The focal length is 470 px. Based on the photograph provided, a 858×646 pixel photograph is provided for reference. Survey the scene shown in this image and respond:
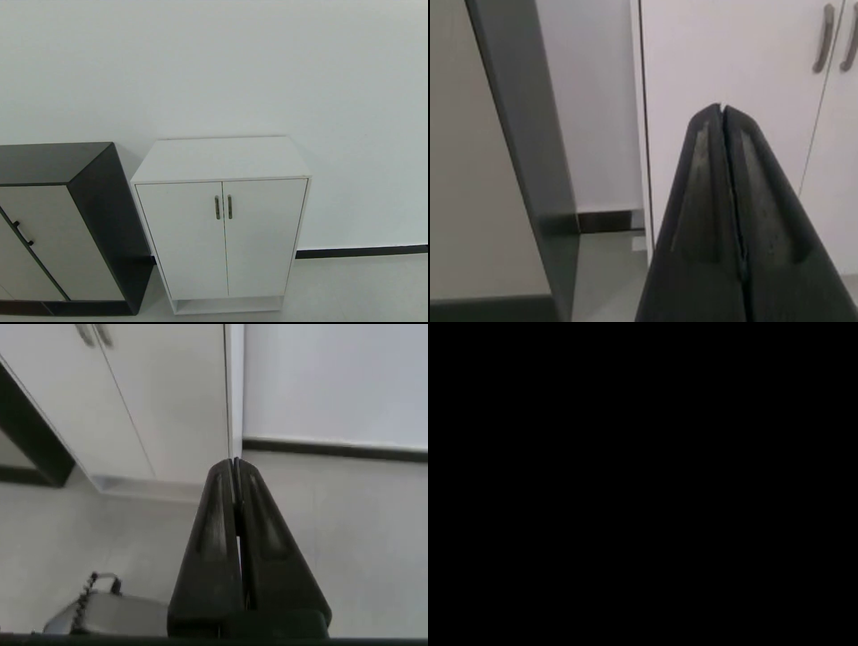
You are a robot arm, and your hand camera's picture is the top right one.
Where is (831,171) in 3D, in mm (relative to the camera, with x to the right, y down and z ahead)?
(296, 16, 727)

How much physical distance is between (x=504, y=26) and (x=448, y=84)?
10.7 centimetres

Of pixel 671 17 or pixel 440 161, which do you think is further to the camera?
pixel 440 161

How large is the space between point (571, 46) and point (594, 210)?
0.446 m

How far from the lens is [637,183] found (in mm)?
1117

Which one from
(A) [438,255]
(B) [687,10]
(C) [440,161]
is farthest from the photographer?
(A) [438,255]

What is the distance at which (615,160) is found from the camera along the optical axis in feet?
3.529

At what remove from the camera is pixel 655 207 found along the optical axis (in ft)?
2.479

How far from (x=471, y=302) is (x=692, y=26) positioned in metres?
0.683

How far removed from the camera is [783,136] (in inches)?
26.65

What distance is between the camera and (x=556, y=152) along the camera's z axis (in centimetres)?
94.3

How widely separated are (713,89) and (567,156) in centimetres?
52.2

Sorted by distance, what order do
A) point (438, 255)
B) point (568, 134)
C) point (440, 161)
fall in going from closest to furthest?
point (440, 161) → point (438, 255) → point (568, 134)

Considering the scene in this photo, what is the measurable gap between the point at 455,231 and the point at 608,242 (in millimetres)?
440

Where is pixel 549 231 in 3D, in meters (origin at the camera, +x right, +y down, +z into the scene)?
(-0.168, 0.125, 0.875)

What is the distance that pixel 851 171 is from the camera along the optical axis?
2.387ft

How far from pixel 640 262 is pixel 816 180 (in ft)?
1.714

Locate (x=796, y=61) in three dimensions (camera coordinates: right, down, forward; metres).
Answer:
(0.196, -0.128, 0.592)

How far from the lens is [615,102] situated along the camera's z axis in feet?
3.179

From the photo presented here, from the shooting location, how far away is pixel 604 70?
92.1 centimetres

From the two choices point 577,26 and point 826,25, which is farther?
point 577,26

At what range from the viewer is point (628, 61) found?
35.71 inches

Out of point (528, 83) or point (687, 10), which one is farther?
point (528, 83)
